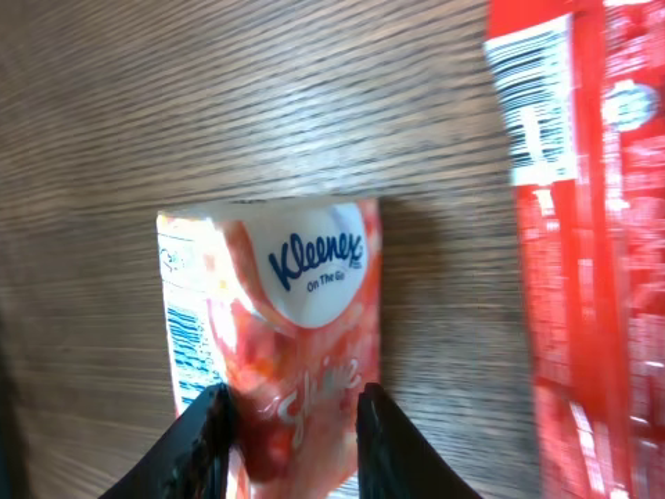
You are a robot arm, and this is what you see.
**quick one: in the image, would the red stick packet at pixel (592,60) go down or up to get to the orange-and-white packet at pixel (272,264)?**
Down.

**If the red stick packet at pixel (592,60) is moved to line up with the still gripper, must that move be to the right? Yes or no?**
No.

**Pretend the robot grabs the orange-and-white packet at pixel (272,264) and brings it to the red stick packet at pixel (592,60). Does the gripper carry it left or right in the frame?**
Right.

